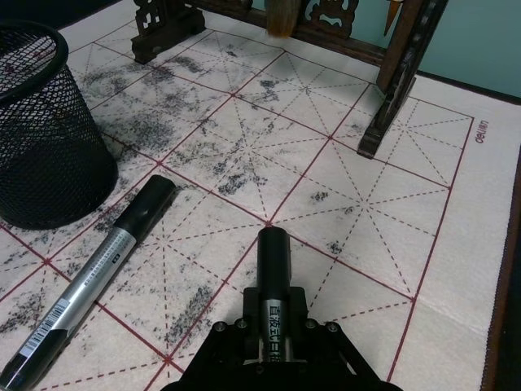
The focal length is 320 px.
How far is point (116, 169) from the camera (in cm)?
23.9
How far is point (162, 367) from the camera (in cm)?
16.1
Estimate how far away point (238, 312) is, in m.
0.179
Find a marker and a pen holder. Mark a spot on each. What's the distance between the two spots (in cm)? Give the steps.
Marker: at (138, 219), depth ≈ 19.9 cm
Pen holder: at (59, 169), depth ≈ 18.5 cm
Gap in the image plane ≈ 5.2 cm
Depth gap = 19.9 − 18.5 = 1.4 cm
Straight-line distance = √(gap in the image plane² + depth gap²) = √(5.2² + 1.4²) = 5.4 cm
